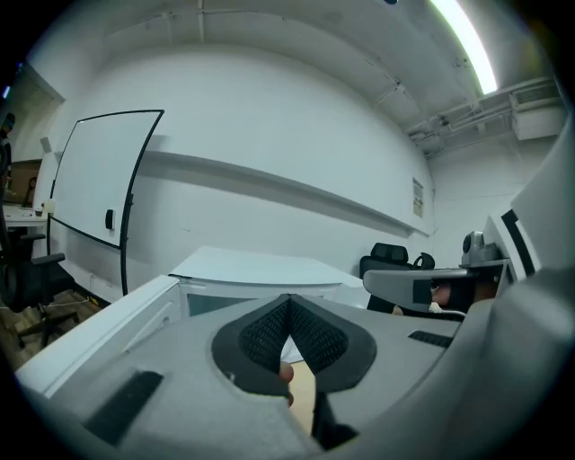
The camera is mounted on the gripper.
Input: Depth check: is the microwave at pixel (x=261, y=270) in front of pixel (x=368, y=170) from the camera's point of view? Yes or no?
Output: yes
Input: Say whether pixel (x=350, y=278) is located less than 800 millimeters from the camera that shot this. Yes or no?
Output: yes
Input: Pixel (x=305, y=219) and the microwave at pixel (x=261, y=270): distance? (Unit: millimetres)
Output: 851
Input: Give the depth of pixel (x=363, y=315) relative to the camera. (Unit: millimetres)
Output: 67
